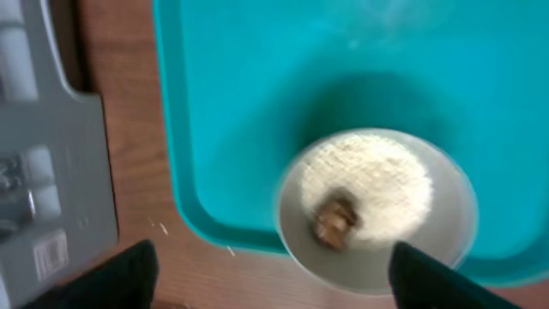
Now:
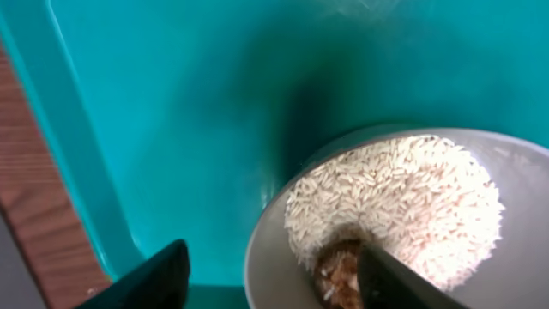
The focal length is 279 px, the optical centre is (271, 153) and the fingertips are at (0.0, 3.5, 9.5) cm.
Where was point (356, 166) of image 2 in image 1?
[348, 153]
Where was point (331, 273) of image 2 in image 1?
[326, 219]
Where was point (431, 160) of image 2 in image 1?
[392, 156]
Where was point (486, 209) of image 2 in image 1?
[423, 190]
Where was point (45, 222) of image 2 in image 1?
[136, 169]
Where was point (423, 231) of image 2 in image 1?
[384, 198]
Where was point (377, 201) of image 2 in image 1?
[357, 176]
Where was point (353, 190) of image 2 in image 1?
[345, 168]
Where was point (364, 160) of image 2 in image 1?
[352, 150]
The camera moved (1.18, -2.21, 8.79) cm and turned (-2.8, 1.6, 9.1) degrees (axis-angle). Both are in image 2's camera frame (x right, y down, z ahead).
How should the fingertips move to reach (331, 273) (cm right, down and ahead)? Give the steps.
In image 1: (326, 219)
Lens distortion: small
Corrected for the turn = (326, 219) rotated by (2.8, -1.6, -9.1) degrees = (326, 196)
Shift in y = 196 - 273 = -77 px
Pixels from centre = 196 - 153 = 43 px
Depth = (focal length × move down - pixels from centre × move ahead) / shift = (279 × (-2.21) - 43 × 8.79) / (-77) = (-616.59 - 377.97) / (-77) = -994.56 / (-77) = 12.9 cm
Right of the camera = (x - centre x) × depth / focal length = (331 - 271) × 12.9 / 279 = 2.8 cm
Down from the camera = (y - centre y) × depth / focal length = (273 - 153) × 12.9 / 279 = 5.5 cm
Offset = (right, down, depth) - fingertips = (2.8, 5.5, 12.9) - (0.0, 3.5, 9.5) = (2.8, 2.0, 3.4) cm
If I closed now, would that point be between the fingertips? no
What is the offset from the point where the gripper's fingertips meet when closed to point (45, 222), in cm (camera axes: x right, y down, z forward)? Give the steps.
In image 1: (136, 169)
Lens distortion: small
Corrected for the turn = (136, 169) rotated by (2.8, -1.6, -9.1) degrees = (130, 178)
Shift in x = 130 - 45 = 85 px
Pixels from centre = 130 - 271 = -141 px
Depth = (focal length × move right - pixels from centre × move ahead) / shift = (279 × 1.18 - (-141) × 8.79) / 85 = (329.22 - (-1239.39)) / 85 = 1568.61 / 85 = 18.5 cm
Right of the camera ≈ -15.2 cm
Down from the camera ≈ 4.7 cm
Offset = (right, down, depth) - fingertips = (-15.2, 4.7, 18.5) - (0.0, 3.5, 9.5) = (-15.2, 1.2, 9.0) cm
If I closed now, would that point be between the fingertips? no
